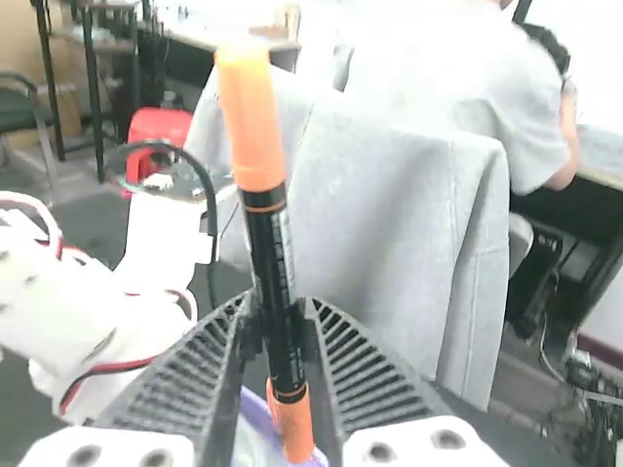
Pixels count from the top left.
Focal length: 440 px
(1) Give the 3D distance separating point x=283, y=322 and point x=98, y=247. Report lengths in cm.
Solution: 55.3
(2) Can you tell how far point x=433, y=146 is from the camera (cm)?
Solution: 53.3
(3) Is point x=24, y=364 less than 100 cm from the camera?
Solution: yes
(4) What distance is point x=199, y=232 from the camera at (cm)?
Solution: 17.7
(5) Tell which is farther away: point x=98, y=247 or point x=283, y=322.
Solution: point x=98, y=247
(6) Distance of point x=584, y=38 from the lens (cm)?
Solution: 158.0
(7) Please give distance of point x=24, y=364 from point x=199, y=232. Report lengths in cm.
Solution: 37.4
(8) What's the distance to point x=168, y=252 from the camera position (cm)?
Solution: 17.7
